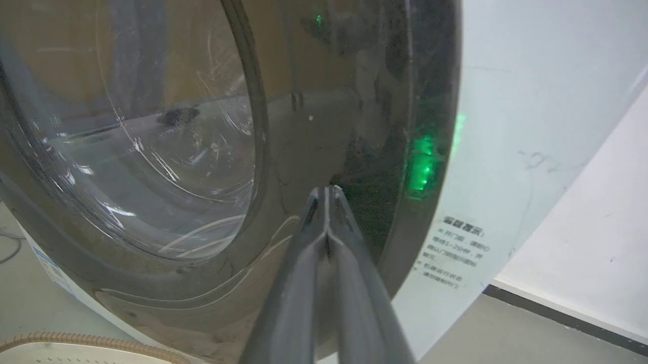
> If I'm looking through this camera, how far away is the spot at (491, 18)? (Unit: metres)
About 0.089 meters.
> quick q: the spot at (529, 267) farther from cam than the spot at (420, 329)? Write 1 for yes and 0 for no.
1
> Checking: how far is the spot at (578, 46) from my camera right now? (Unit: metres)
About 0.084 meters.
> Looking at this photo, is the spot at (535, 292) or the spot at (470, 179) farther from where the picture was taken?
The spot at (535, 292).
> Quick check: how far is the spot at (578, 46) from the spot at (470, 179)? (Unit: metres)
About 0.062 meters.
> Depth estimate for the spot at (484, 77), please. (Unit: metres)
About 0.097 meters.
